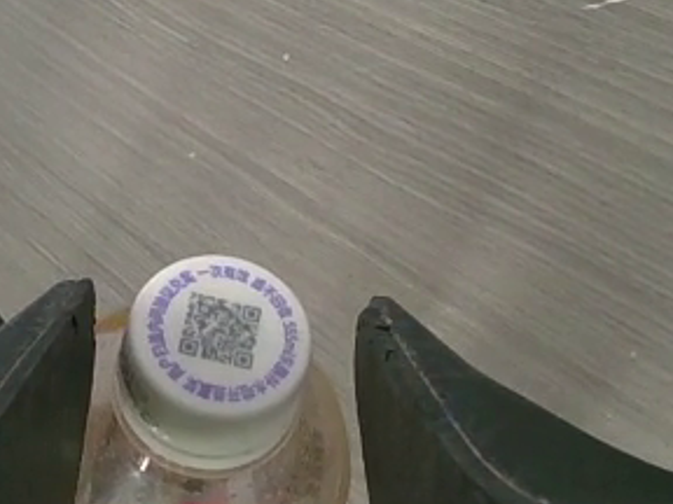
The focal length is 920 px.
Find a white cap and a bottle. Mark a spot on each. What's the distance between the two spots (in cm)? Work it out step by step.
White cap: at (216, 355), depth ≈ 13.7 cm
Bottle: at (216, 442), depth ≈ 13.8 cm
Gap across the image ≈ 1.3 cm
Depth gap = 13.8 - 13.7 = 0.1 cm
Total distance = √(gap across the image² + depth gap²) = √(1.3² + 0.1²) = 1.3 cm
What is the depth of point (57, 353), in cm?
12.1
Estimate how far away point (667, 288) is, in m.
0.35
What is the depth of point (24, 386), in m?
0.10
